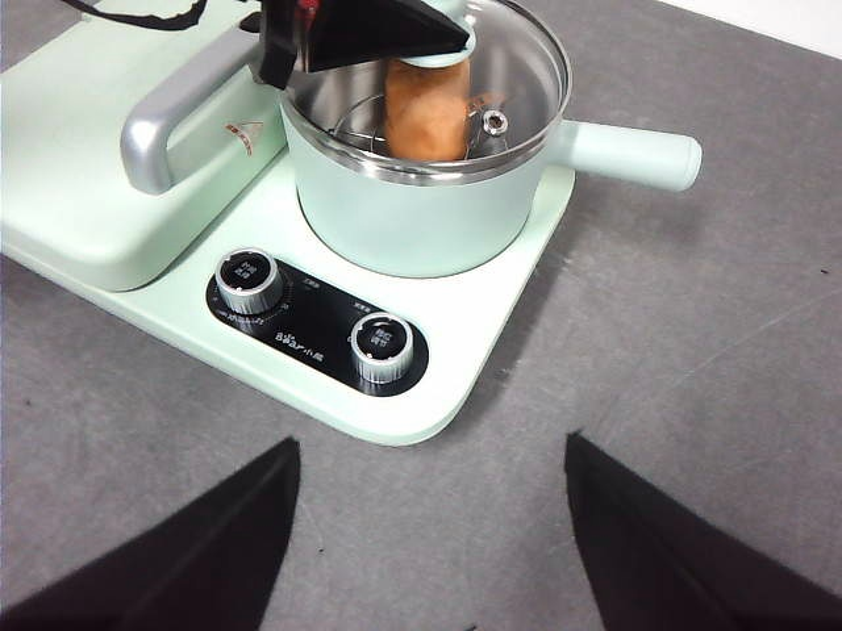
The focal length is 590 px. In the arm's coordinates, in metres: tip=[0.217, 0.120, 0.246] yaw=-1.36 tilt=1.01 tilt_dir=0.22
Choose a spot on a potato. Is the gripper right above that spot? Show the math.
Potato: at (428, 111)
Where the gripper would land: below the image
Error right in the image ≈ -0.004 m
Error up in the image ≈ 0.227 m
Image right, in the arm's axes = (cos(yaw), sin(yaw)) = (cos(-1.36), sin(-1.36)) = (0.209, -0.978)
Image up, in the arm's axes = (-sin(yaw), cos(yaw)) = (0.978, 0.209)
Move = error right × image right + error up × image up = -0.004 × (0.209, -0.978) + 0.227 × (0.978, 0.209) = (0.221, 0.051) m
Goal = tip + move = (0.217, 0.120) + (0.221, 0.051) = (0.438, 0.171) m
Length of the move = √(0.221² + 0.051²) = 0.227 m
Lined up (within 0.02 m)? 0.227 ≥ 0.02, so no
